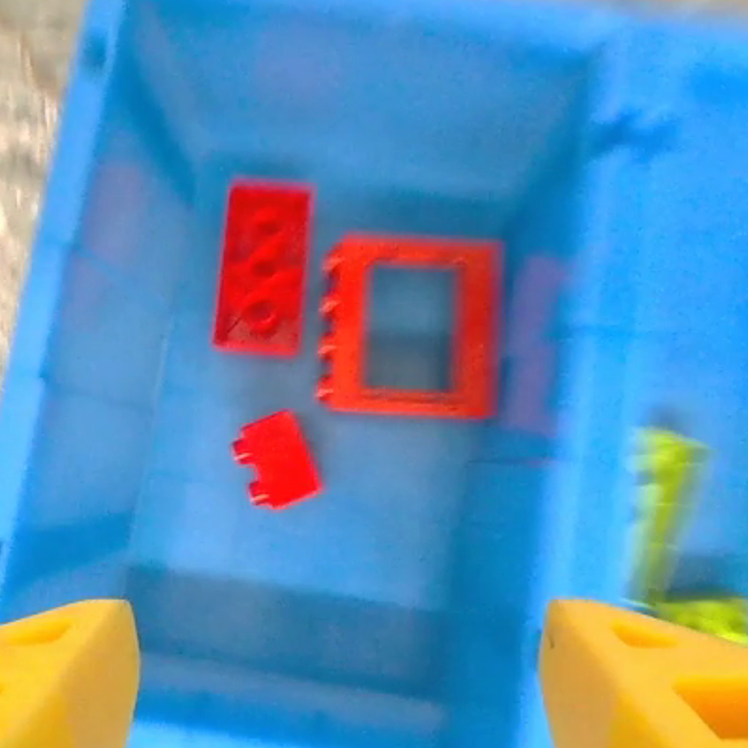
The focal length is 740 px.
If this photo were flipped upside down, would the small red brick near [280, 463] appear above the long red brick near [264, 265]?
yes
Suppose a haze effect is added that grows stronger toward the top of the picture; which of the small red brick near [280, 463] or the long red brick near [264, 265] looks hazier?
the long red brick
